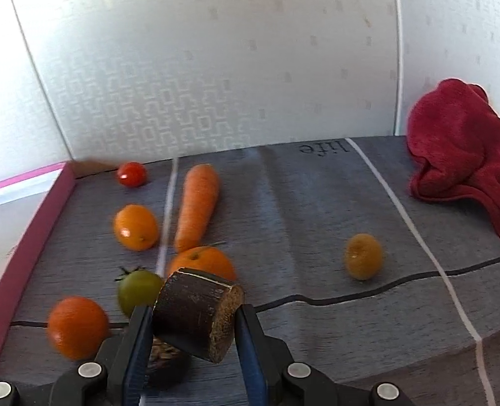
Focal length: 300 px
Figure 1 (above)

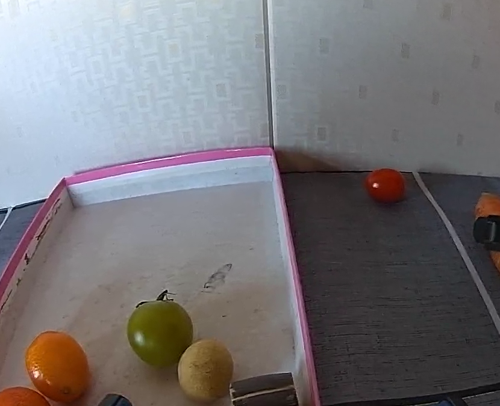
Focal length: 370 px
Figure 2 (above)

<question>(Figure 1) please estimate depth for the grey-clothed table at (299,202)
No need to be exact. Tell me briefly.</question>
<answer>Its depth is about 0.25 m.</answer>
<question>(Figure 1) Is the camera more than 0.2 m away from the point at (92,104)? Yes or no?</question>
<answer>Yes.</answer>
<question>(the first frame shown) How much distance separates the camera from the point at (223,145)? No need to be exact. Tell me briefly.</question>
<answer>The depth is 0.33 m.</answer>
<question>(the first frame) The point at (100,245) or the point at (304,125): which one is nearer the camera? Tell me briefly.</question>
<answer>The nearer one is the point at (100,245).</answer>
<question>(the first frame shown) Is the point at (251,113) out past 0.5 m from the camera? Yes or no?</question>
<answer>No.</answer>
